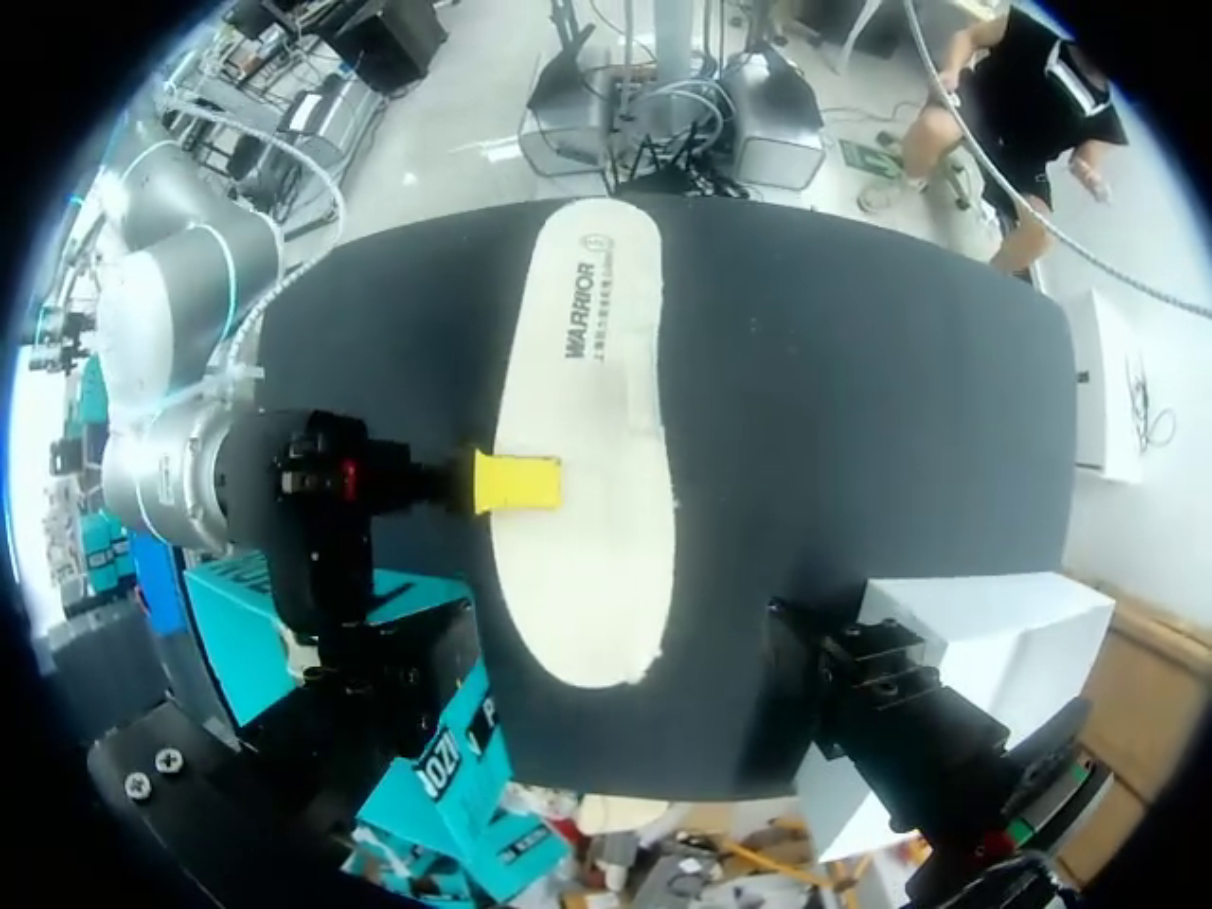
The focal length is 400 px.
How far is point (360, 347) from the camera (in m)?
0.364
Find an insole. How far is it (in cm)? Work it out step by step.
Pixel: (578, 436)
Edges: (495, 441), (665, 445)
Size in pixels = √((665 - 495)² + (445 - 441)²) = 170 px
True size ≈ 7.7 cm
Depth = focal length · true size / size in pixels = 400 · 7.7 / 170 = 18.1 cm
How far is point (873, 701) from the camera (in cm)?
5.1
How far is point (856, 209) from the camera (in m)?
0.907
